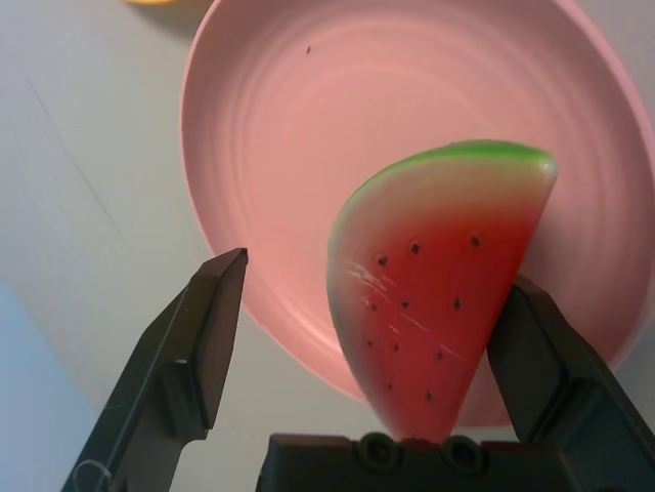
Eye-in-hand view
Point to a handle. I can't find the handle in this picture.
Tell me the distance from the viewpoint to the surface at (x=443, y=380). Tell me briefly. Around 11.3 cm.
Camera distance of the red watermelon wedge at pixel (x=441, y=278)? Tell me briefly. Maybe 10.4 cm.
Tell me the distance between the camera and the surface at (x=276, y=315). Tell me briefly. 22.5 cm, roughly.
